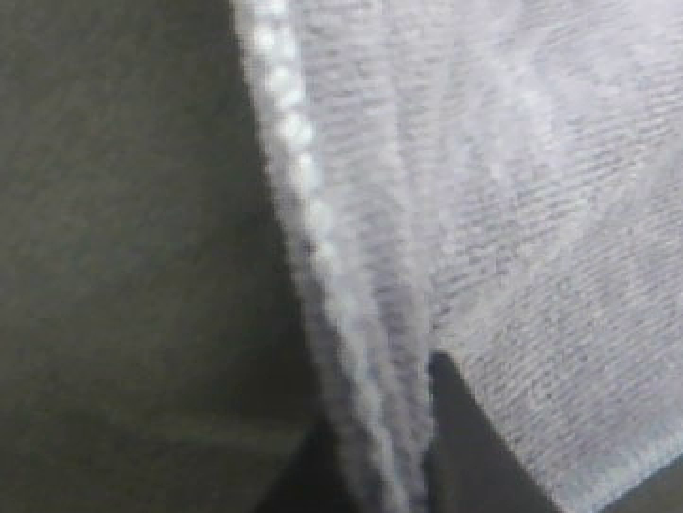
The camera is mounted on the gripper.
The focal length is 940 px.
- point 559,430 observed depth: 0.155 metres
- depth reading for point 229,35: 0.142 metres
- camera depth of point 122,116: 0.138 metres
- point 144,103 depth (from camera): 0.139 metres
